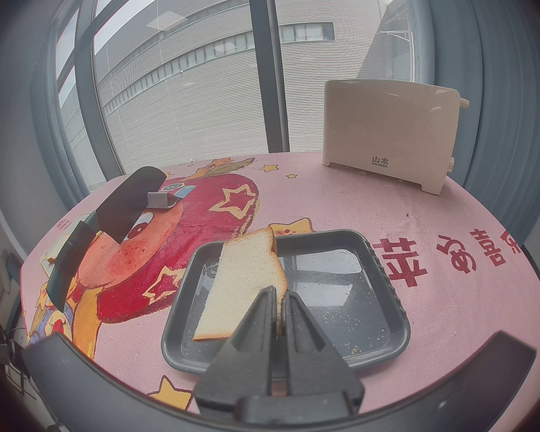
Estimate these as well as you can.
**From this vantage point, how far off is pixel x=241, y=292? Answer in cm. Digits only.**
9.2

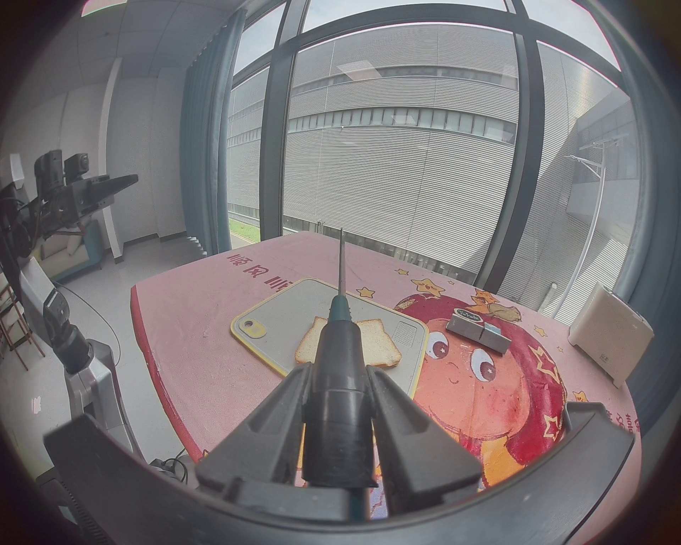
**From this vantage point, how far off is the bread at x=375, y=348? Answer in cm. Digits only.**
22.3

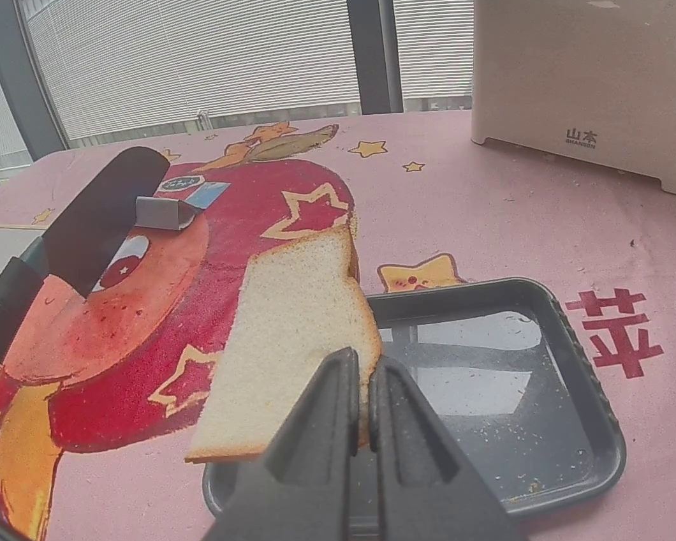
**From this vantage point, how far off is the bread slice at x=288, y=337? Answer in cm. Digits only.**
10.6

